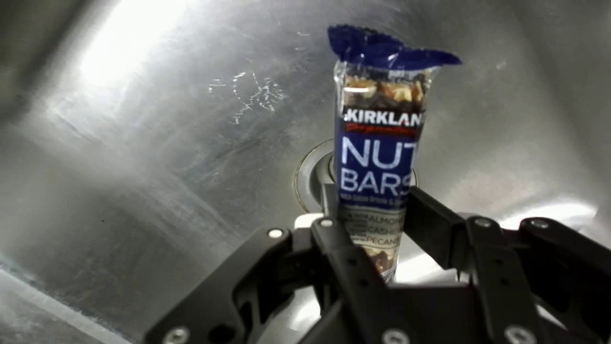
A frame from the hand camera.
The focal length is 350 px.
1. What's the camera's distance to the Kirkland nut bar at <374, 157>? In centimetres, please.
13.4 centimetres
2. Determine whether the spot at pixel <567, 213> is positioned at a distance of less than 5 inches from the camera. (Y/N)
N
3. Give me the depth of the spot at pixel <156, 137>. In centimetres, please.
31.6 centimetres
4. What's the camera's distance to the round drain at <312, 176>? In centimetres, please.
33.6 centimetres
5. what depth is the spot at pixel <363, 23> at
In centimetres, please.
24.5 centimetres
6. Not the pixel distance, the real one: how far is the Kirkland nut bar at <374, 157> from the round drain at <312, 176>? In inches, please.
8.0 inches
